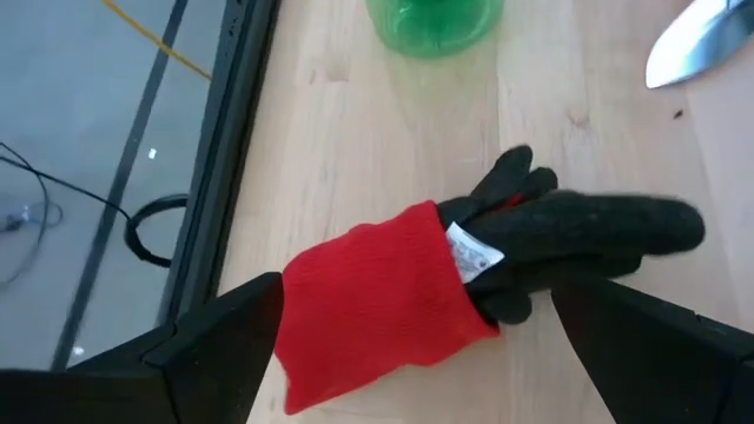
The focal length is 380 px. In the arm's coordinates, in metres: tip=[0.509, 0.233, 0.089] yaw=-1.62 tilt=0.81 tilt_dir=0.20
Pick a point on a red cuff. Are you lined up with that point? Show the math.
Red cuff: pixel (381, 313)
Where the gripper would land, going straight down: (428, 300)
Offset right in the image ≈ -0.018 m
Offset up in the image ≈ -0.003 m
Image right, in the arm's axes = (cos(yaw), sin(yaw)) = (cos(-1.62), sin(-1.62)) = (-0.049, -0.999)
Image up, in the arm's axes = (-sin(yaw), cos(yaw)) = (0.999, -0.049)
Move = offset right × image right + offset up × image up = -0.018 × (-0.049, -0.999) + (-0.003) × (0.999, -0.049) = (-0.002, 0.018) m
Target = tip + move = (0.509, 0.233) + (-0.002, 0.018) = (0.507, 0.251) m
Distance to move = √((-0.002)² + 0.018²) = 0.018 m
Lined up (within 0.02 m)? 0.018 < 0.02, so yes
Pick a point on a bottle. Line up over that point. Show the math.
Bottle: pixel (428, 28)
Where the gripper would land, going straight down: (428, 300)
Offset right in the image ≈ 0.004 m
Offset up in the image ≈ 0.176 m
Image right, in the arm's axes = (cos(yaw), sin(yaw)) = (cos(-1.62), sin(-1.62)) = (-0.049, -0.999)
Image up, in the arm's axes = (-sin(yaw), cos(yaw)) = (0.999, -0.049)
Move = offset right × image right + offset up × image up = 0.004 × (-0.049, -0.999) + 0.176 × (0.999, -0.049) = (0.176, -0.013) m
Target = tip + move = (0.509, 0.233) + (0.176, -0.013) = (0.685, 0.220) m
Distance to move = √(0.176² + (-0.013)²) = 0.176 m
Lined up to begin with (within 0.02 m)? 0.176 ≥ 0.02, so no
